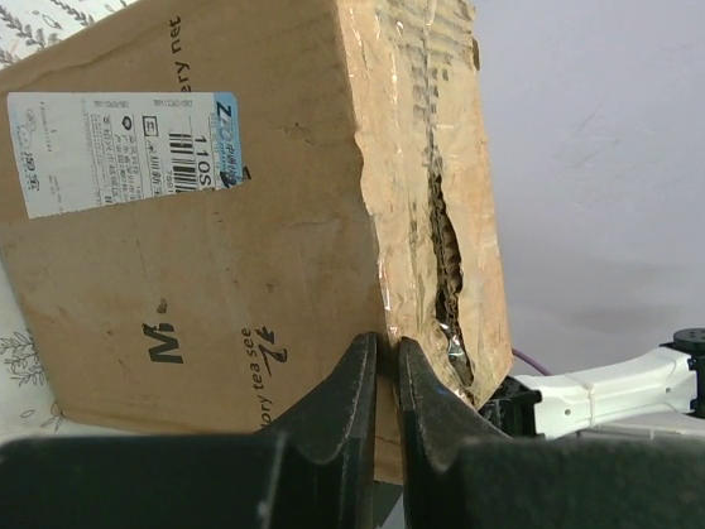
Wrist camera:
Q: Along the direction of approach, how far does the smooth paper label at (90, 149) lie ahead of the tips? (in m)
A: About 0.066 m
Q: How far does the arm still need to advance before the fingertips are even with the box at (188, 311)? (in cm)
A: About 2.5 cm
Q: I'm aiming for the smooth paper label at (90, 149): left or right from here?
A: Left
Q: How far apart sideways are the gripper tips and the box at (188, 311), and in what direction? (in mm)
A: Left 73 mm
